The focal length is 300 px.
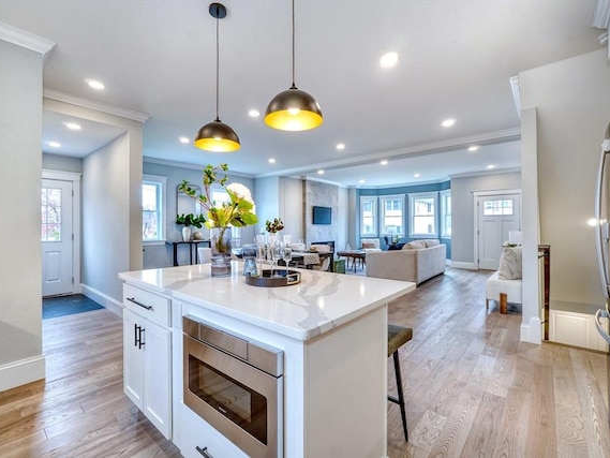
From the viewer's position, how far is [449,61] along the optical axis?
9.04 feet

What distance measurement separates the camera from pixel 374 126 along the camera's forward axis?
4452 mm

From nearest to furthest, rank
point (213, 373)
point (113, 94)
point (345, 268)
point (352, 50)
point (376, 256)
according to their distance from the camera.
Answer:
1. point (213, 373)
2. point (352, 50)
3. point (113, 94)
4. point (376, 256)
5. point (345, 268)

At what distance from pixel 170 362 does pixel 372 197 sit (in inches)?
417

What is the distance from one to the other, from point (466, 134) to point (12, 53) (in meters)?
5.58

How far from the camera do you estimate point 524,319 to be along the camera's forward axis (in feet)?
10.4

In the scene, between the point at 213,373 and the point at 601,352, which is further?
the point at 601,352

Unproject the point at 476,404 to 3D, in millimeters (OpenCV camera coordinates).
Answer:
(1169, 1205, 2072)

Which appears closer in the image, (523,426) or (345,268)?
(523,426)

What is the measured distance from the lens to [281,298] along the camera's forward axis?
1.32 meters

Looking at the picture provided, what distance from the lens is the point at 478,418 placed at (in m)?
1.92

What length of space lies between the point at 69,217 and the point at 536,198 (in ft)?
22.5

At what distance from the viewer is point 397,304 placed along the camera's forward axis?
4682 mm

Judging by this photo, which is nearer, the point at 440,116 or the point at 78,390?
the point at 78,390

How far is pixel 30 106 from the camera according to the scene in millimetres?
2286

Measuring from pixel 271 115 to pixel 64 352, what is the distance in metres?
3.07

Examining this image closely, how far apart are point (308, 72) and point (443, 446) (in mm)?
3081

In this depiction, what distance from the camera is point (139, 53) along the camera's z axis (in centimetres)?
251

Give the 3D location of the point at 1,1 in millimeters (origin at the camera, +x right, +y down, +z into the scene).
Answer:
(-2048, -1531, 1911)

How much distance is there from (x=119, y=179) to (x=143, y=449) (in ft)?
11.4

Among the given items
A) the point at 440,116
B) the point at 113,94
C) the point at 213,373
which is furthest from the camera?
the point at 440,116

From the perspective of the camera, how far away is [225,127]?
213 cm

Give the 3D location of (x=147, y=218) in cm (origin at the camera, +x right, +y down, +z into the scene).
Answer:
(-337, -23, 617)
